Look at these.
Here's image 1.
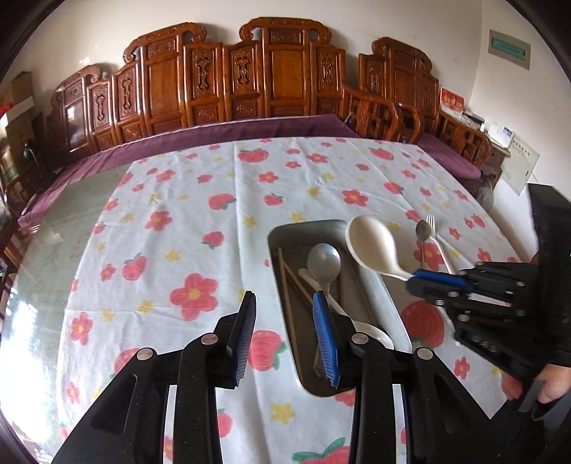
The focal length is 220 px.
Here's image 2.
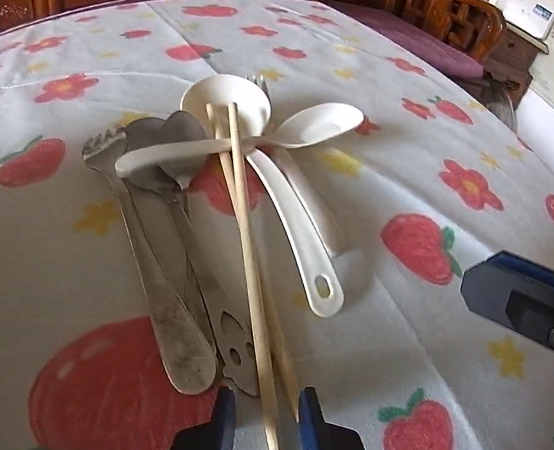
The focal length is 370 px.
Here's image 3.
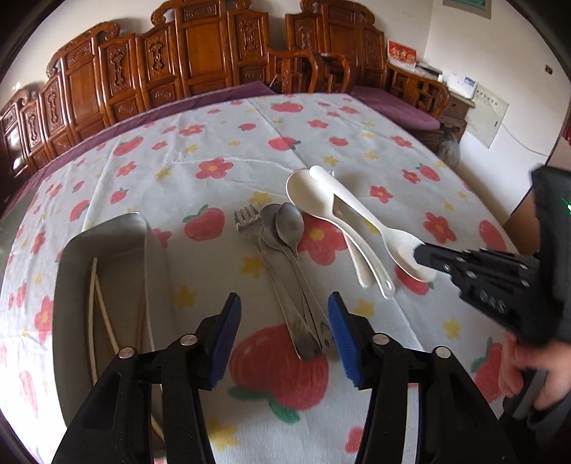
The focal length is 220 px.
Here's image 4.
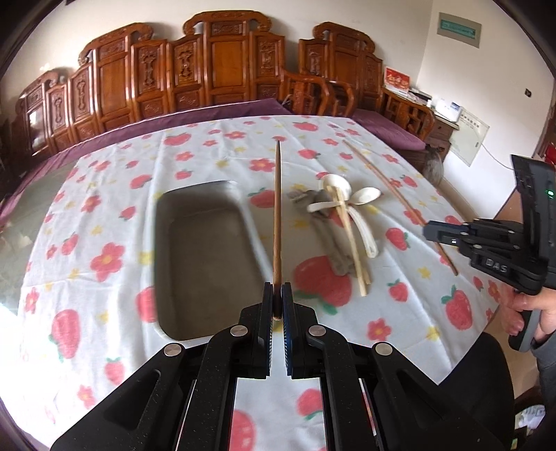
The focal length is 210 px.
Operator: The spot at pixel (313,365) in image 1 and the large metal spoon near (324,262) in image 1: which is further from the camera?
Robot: the large metal spoon near (324,262) in image 1
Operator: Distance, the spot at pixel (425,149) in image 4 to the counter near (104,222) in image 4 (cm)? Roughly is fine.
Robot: approximately 155 centimetres
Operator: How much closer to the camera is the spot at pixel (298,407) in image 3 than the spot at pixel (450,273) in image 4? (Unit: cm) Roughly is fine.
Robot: 15 centimetres
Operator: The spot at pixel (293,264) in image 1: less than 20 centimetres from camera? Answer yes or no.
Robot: no
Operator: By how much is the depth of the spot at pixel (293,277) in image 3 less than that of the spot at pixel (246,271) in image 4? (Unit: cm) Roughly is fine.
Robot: 6 centimetres
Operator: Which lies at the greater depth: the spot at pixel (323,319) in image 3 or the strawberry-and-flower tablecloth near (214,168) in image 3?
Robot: the strawberry-and-flower tablecloth near (214,168) in image 3
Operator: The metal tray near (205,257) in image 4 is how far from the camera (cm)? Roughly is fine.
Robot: approximately 27 centimetres
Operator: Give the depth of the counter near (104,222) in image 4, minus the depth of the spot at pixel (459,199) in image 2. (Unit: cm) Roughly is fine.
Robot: 6 centimetres
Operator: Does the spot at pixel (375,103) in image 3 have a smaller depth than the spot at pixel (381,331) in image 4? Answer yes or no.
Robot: no
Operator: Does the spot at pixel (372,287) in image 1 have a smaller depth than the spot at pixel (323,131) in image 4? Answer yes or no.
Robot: yes
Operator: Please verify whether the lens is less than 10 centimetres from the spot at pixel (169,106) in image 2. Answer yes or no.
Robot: no
